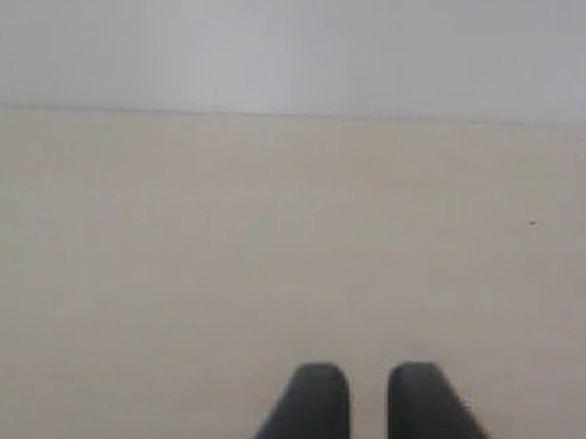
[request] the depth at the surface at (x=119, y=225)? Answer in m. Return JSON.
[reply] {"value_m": 0.56}
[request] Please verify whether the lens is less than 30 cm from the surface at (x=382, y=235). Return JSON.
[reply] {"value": false}
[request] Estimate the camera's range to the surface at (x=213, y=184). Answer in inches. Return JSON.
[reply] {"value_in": 23}
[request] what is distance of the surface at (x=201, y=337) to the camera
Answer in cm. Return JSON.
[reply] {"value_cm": 46}
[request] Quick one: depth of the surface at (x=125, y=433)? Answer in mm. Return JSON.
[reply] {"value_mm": 411}
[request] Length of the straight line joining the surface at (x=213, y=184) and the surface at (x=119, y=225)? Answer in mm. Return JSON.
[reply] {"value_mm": 66}
